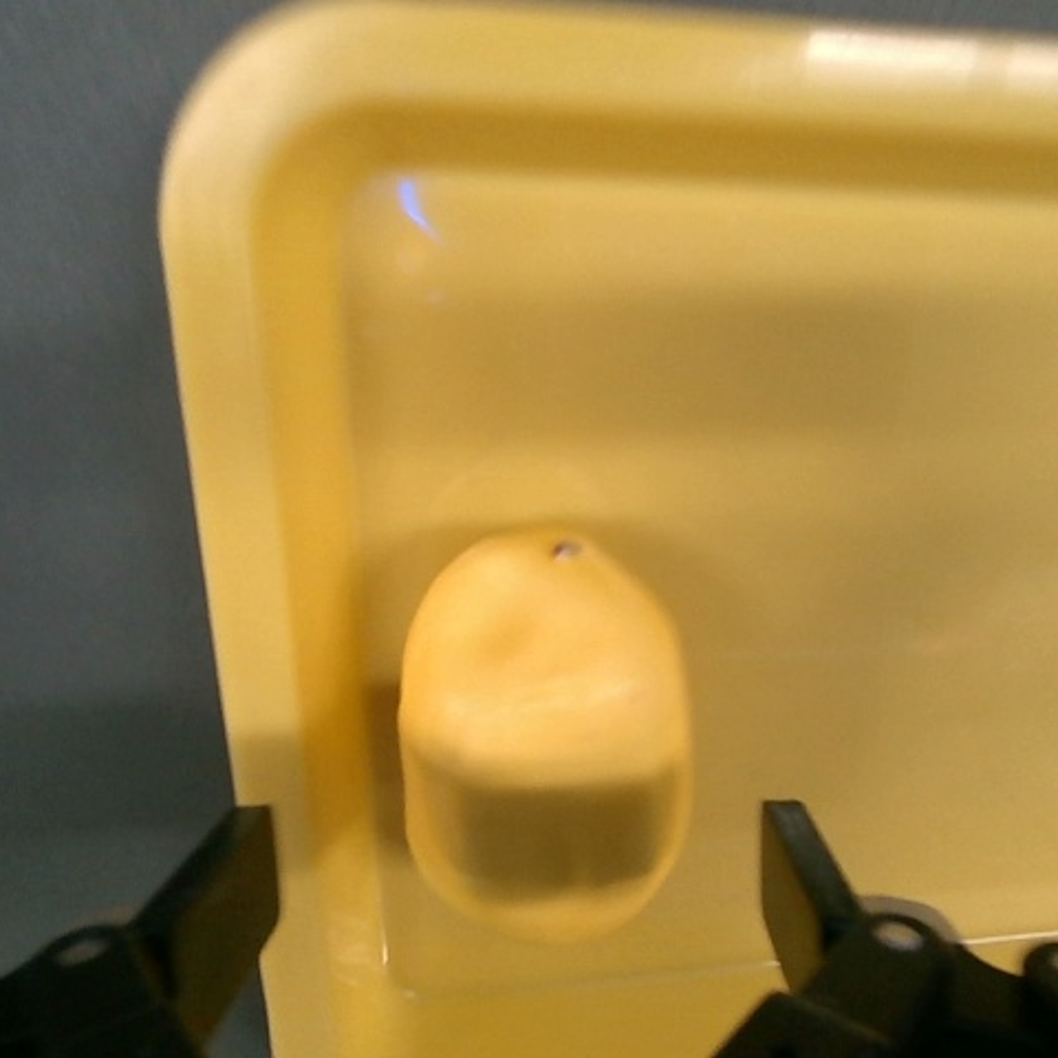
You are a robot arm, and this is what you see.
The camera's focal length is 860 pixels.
### Looking at this photo, what's the depth of the potato (centimeters)?
Its depth is about 16.4 cm.

### How wide does the hand have to open to take the potato (centimeters)?
6.1 cm, roughly.

### What's the biggest dimension of the potato (centimeters)?
Probably 9.0 cm.

